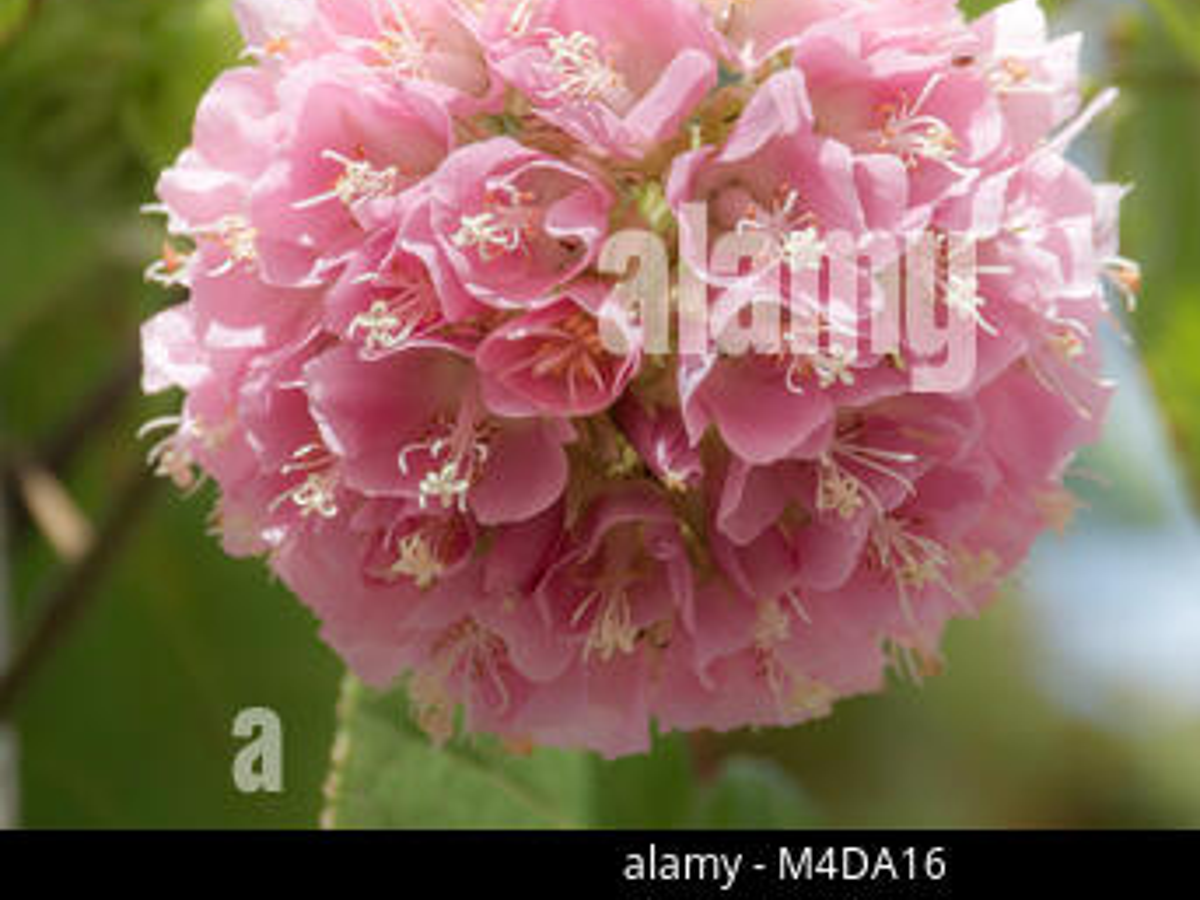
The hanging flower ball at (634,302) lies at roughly 31.4 cm from the camera.
